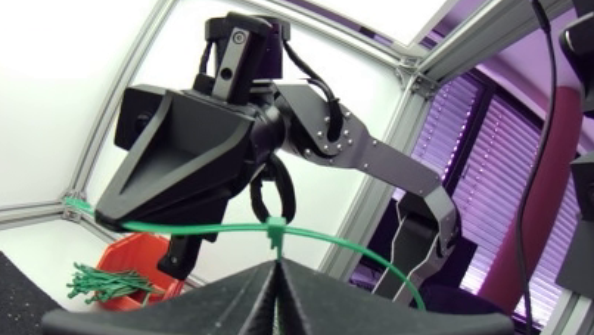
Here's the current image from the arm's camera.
> Point (467, 261) and point (61, 303): which is further from the camera?
point (467, 261)
> Point (487, 213) and point (74, 6): which is further from the camera?
point (487, 213)
> Point (519, 102) and point (171, 331): which is further from the camera?
point (519, 102)
> depth of point (339, 77)
Give it in cm. Leave out the unit.
83.2
> What's the as-the-crow-flies distance from point (339, 77) to point (487, 213), in cm? Leave out the unit.
238.2
> How far is point (171, 331) to point (74, 6), in cm? Leave out the unit.
75.2
